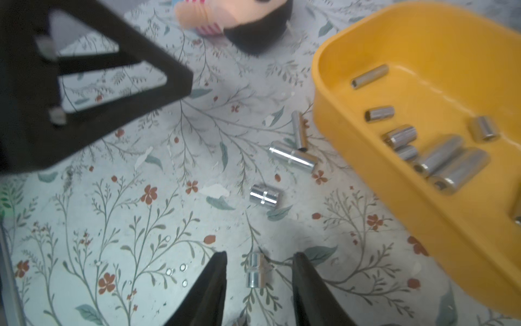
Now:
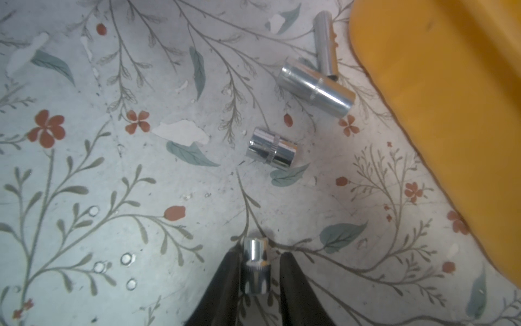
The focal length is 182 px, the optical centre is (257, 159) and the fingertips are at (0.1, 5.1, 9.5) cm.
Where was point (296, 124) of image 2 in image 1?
[283, 179]
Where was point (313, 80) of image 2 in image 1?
[288, 152]
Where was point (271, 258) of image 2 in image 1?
[267, 269]
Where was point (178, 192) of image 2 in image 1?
[212, 226]
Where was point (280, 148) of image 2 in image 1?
[267, 196]
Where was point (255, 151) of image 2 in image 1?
[255, 199]
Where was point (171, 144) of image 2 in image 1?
[208, 198]
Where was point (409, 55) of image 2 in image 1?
[339, 134]
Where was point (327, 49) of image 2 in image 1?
[298, 132]
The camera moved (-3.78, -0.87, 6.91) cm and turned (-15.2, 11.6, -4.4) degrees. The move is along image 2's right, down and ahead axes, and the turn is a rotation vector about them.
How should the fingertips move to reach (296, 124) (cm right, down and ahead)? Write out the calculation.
Same point in image 1: (283, 179)
Lens distortion: small
Corrected for the turn = (283, 179) rotated by (15.2, -11.6, 4.4) degrees = (246, 131)
Shift in x = 246 - 296 = -50 px
Pixels from centre = 246 - 257 = -11 px
Depth = (focal length * move right - pixels from centre * move ahead) / shift = (182 * (-3.78) - (-11) * 6.91) / (-50) = (-687.96 - (-76.01)) / (-50) = -611.95 / (-50) = 12.2 cm
Right of the camera = (x - centre x) * depth / focal length = (296 - 257) * 12.2 / 182 = 2.6 cm
Down from the camera = (y - centre y) * depth / focal length = (124 - 159) * 12.2 / 182 = -2.3 cm
From the fingertips = (right, down, depth) - fingertips = (2.6, -2.3, 12.2) - (0.1, 5.1, 9.5) = (2.5, -7.4, 2.7) cm
If I closed now, would that point be between the fingertips? no
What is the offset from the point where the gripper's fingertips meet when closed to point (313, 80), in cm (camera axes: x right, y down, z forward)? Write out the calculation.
Same point in image 1: (288, 152)
Lens distortion: small
Corrected for the turn = (288, 152) rotated by (15.2, -11.6, 4.4) degrees = (254, 103)
Shift in x = 254 - 313 = -59 px
Pixels from centre = 254 - 257 = -3 px
Depth = (focal length * move right - pixels from centre * move ahead) / shift = (182 * (-3.78) - (-3) * 6.91) / (-59) = (-687.96 - (-20.73)) / (-59) = -667.23 / (-59) = 11.3 cm
Right of the camera ≈ 3.4 cm
Down from the camera ≈ -4.6 cm
From the fingertips = (right, down, depth) - fingertips = (3.4, -4.6, 11.3) - (0.1, 5.1, 9.5) = (3.3, -9.7, 1.8) cm
If I closed now, would that point be between the fingertips? no
